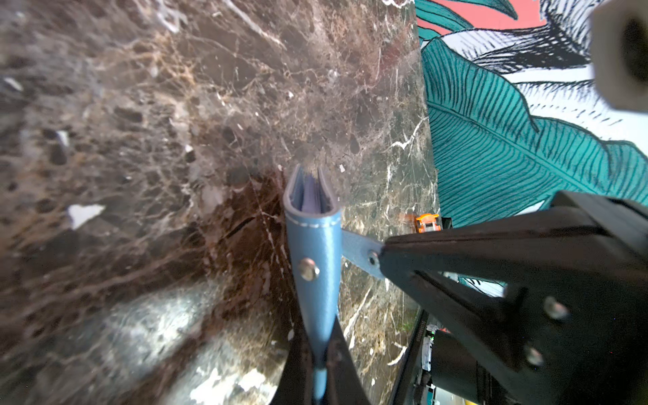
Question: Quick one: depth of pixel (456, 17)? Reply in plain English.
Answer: Approximately 41.3 centimetres.

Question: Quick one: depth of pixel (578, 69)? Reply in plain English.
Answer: Approximately 34.9 centimetres.

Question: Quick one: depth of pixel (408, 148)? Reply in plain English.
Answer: Approximately 31.9 centimetres.

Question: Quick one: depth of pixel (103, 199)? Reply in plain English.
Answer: Approximately 7.4 centimetres.

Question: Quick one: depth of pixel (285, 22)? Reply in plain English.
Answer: Approximately 14.1 centimetres.

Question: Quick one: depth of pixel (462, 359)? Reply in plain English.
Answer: Approximately 27.2 centimetres.

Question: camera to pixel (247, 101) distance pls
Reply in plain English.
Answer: It's about 11.8 centimetres away.

